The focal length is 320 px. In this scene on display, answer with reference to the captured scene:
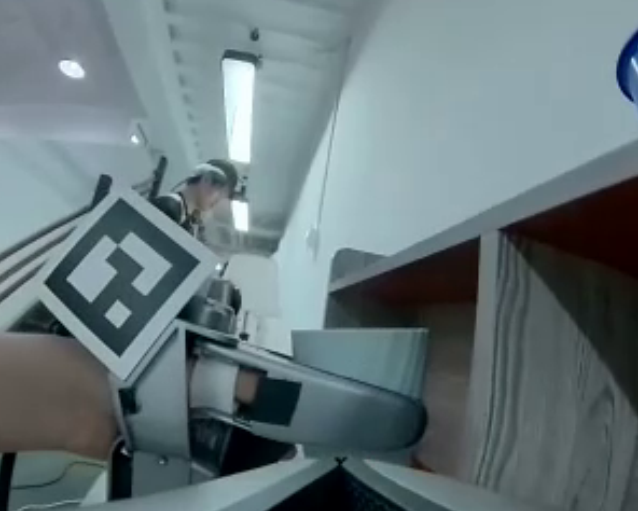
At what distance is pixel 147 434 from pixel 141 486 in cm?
3.7

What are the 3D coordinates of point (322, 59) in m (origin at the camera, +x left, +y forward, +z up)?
(-0.004, 1.971, 1.252)

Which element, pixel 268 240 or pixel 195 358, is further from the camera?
pixel 268 240

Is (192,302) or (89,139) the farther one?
(89,139)

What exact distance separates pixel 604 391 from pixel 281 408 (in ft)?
0.538

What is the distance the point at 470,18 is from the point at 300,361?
602mm

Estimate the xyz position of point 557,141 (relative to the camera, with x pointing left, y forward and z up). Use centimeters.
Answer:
(-22.0, 26.0, 11.5)

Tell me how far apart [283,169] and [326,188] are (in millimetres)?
2022

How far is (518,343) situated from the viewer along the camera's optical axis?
0.383 ft

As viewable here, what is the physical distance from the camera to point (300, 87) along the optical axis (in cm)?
224.9

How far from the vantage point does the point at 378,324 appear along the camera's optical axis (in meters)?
0.424

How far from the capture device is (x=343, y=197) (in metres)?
1.150

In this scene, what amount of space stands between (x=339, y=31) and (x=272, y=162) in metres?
1.670

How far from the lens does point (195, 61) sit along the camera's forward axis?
2085 millimetres

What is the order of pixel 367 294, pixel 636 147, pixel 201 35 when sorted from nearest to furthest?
pixel 636 147, pixel 367 294, pixel 201 35

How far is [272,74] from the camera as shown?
215.1 cm

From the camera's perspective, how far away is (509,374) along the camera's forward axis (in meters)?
0.113

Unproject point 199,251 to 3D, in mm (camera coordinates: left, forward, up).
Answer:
(51, 137, 3)

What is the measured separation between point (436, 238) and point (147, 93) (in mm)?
2579

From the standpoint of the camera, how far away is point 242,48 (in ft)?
6.405

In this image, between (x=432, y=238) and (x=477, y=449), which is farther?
(x=432, y=238)

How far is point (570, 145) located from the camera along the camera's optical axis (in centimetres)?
24.3

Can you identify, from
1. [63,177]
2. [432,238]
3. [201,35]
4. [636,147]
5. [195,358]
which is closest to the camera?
[636,147]
